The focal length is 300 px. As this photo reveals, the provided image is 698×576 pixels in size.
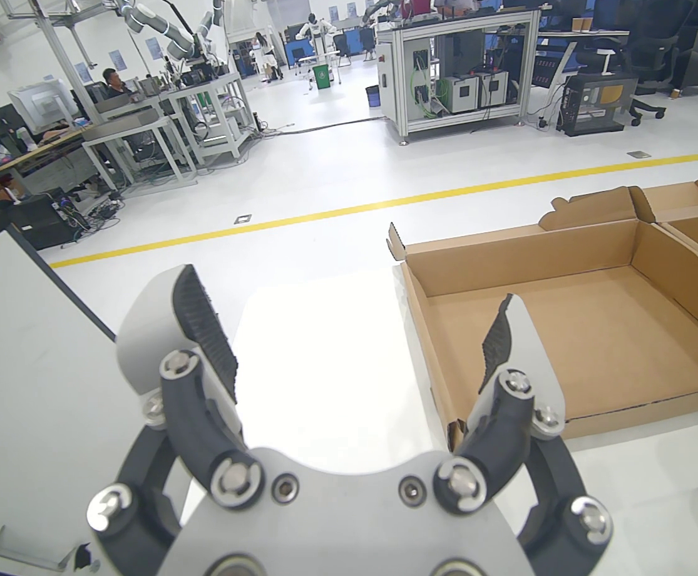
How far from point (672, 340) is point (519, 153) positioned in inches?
97.50

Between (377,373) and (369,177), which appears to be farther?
(369,177)

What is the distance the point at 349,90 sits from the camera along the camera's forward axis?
4.875 meters

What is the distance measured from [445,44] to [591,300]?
10.600ft

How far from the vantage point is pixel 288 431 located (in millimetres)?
307

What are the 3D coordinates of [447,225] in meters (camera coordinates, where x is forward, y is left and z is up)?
(1.756, -0.579, 0.367)

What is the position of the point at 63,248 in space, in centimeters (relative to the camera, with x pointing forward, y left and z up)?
(239.3, 242.0, 33.4)

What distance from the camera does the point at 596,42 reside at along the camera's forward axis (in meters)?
2.394

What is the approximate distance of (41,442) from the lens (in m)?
0.381

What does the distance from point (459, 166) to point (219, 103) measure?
2571mm

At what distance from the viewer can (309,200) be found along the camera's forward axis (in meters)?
2.304

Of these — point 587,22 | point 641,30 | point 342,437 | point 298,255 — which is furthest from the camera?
point 641,30

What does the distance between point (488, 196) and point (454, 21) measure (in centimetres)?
166.0

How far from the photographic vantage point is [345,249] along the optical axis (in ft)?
5.748

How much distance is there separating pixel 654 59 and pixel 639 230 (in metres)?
3.607

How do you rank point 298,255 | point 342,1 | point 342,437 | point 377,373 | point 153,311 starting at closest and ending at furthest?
point 153,311 → point 342,437 → point 377,373 → point 298,255 → point 342,1

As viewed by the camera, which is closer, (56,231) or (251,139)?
(56,231)

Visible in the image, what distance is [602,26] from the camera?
2937 mm

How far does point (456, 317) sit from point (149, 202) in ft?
11.051

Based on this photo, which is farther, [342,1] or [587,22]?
[342,1]

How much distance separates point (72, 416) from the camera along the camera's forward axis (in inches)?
16.94

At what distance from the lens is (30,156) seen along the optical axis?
7.782 feet

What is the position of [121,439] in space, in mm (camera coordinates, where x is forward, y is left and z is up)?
(503, 396, -265)
